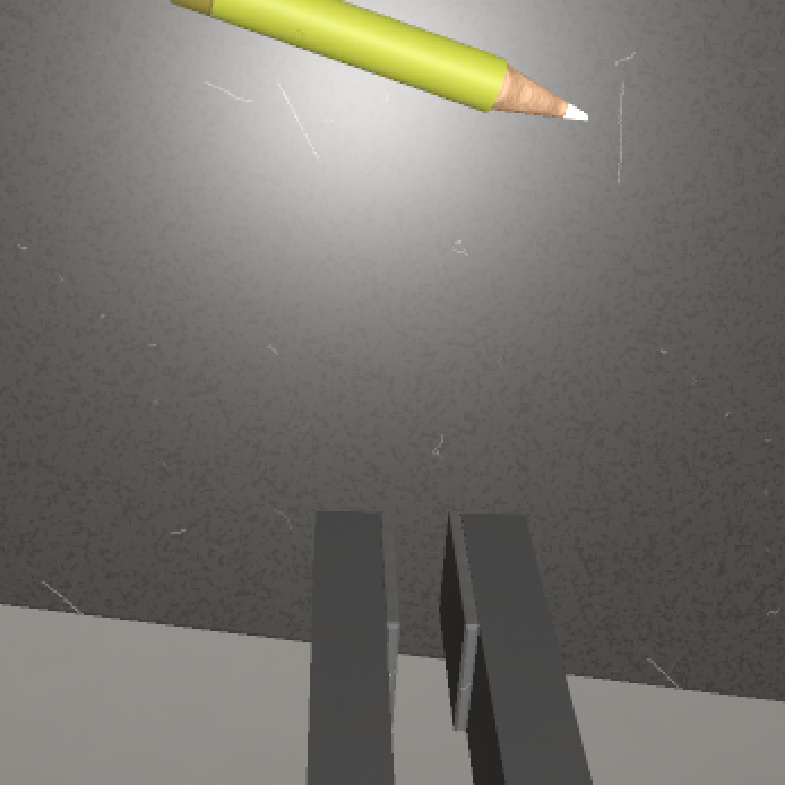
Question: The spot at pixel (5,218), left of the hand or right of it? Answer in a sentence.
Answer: That's left.

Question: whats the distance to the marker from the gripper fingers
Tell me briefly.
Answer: approx 20.8 centimeters

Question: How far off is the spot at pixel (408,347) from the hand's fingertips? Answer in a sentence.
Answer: Distance is 21.5 centimeters.

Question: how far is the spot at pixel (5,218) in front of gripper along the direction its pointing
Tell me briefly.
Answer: Roughly 19.9 centimeters ahead of the tips.

